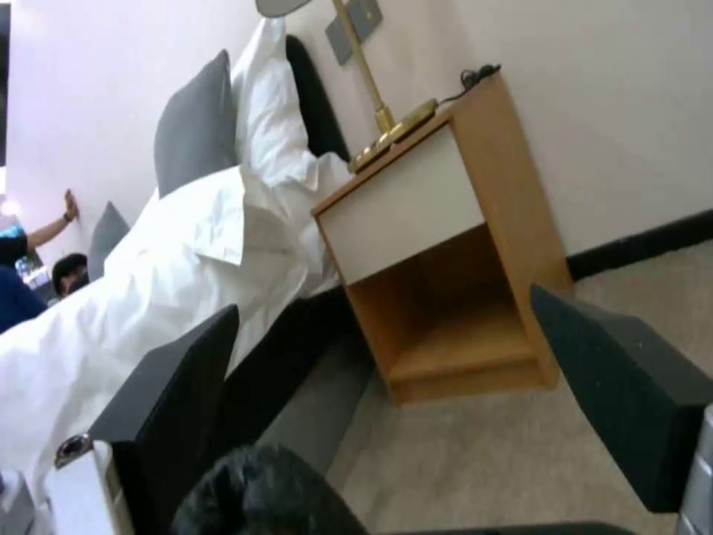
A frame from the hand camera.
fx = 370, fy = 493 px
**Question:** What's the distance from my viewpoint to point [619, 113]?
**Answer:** About 0.742 meters

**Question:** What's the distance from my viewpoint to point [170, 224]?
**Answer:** About 0.712 meters

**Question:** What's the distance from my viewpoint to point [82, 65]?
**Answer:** About 1.684 meters

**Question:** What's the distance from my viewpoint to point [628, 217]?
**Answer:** About 0.794 meters

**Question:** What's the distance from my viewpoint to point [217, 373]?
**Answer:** About 0.116 meters

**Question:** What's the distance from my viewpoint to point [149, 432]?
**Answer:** About 0.081 meters

